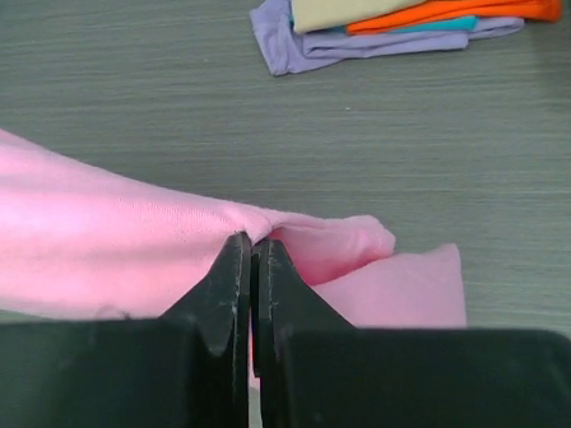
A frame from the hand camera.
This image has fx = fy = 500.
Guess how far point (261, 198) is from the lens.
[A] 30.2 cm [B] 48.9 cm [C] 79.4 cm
B
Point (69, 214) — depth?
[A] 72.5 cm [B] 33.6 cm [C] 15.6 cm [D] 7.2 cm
C
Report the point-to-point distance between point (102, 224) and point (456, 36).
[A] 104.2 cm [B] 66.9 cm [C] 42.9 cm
C
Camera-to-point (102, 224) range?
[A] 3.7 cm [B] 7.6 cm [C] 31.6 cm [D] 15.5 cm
D
